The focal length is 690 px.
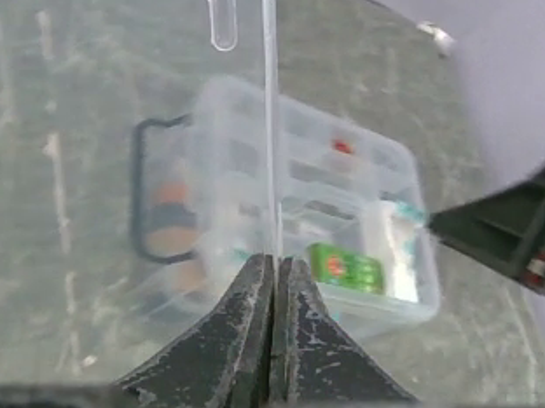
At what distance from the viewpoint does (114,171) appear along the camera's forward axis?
55.0 cm

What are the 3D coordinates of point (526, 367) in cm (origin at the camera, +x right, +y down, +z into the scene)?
(30.1, 19.3, 79.6)

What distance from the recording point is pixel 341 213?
0.53m

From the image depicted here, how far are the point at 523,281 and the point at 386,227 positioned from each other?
118 millimetres

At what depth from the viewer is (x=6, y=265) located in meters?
0.47

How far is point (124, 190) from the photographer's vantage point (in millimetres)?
550

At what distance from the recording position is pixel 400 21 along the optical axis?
3.128ft

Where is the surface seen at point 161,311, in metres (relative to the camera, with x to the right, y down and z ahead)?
(-0.083, 0.081, 0.526)

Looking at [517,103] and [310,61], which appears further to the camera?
[517,103]

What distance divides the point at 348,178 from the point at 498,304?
377 millimetres

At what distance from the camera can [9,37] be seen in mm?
541

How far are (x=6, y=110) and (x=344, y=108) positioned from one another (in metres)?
0.39

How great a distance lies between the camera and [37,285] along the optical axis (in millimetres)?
475

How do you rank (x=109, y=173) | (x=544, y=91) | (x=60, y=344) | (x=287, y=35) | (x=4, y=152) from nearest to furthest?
1. (x=60, y=344)
2. (x=4, y=152)
3. (x=109, y=173)
4. (x=287, y=35)
5. (x=544, y=91)

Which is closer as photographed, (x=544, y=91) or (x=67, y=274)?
(x=67, y=274)

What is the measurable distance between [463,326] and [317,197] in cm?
32.3

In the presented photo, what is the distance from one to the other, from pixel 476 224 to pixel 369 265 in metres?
0.08

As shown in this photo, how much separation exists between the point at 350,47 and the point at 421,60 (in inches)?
6.00

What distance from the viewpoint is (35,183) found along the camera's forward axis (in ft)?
1.66

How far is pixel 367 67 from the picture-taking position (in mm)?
848

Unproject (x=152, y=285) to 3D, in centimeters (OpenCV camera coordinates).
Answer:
(-9.1, 6.2, 53.0)

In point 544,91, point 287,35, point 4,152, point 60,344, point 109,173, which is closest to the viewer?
point 60,344
